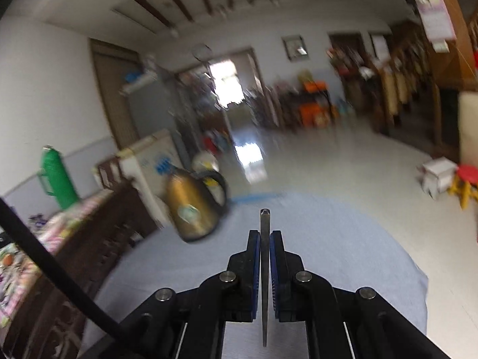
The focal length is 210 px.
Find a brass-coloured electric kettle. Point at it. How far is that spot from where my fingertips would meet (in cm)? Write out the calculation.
Where the fingertips would meet: pixel (263, 239), depth: about 12.9 cm
Brass-coloured electric kettle: pixel (196, 212), depth: about 57.5 cm
Forward = object depth - fingertip depth = 57.5 - 12.9 = 44.6 cm
Right of the fingertips: about -19.2 cm
Down from the fingertips: about 5.1 cm
Straight-line distance = sqrt(forward^2 + right^2 + down^2) = sqrt(44.6^2 + (-19.2)^2 + 5.1^2) = 48.8 cm
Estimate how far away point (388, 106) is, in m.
2.369
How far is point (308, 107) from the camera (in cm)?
388.9
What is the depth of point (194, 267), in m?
0.507
